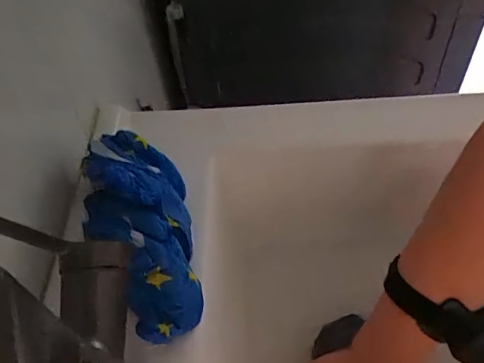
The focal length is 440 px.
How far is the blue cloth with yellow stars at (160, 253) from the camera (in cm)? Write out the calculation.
Edges: (120, 129), (157, 344)
Actual size ≈ 17.0 cm
Size in the image = √((157 − 120)² + (344 − 129)²) = 218 px
Distance = focal length × actual size / size in the image = 440 × 17.0 / 218 = 34.3 cm
